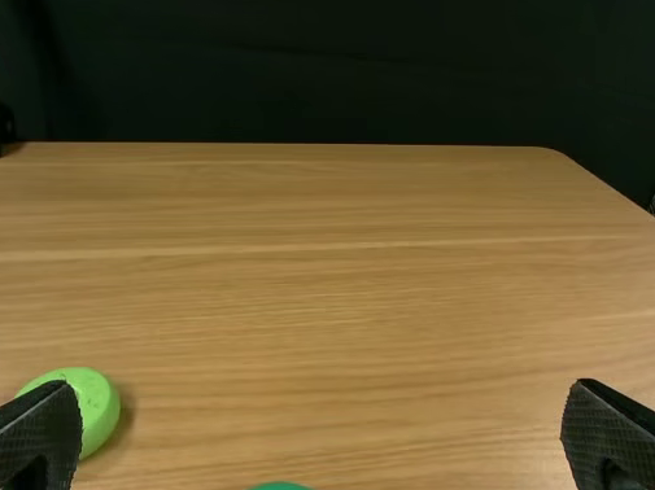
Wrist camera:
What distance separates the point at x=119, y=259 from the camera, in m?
0.391 m

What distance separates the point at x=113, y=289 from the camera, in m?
0.360 m

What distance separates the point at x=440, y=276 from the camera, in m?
0.411 m

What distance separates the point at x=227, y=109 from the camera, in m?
0.682 m

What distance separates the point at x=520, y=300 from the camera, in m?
0.393 m

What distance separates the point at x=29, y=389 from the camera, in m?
0.255 m

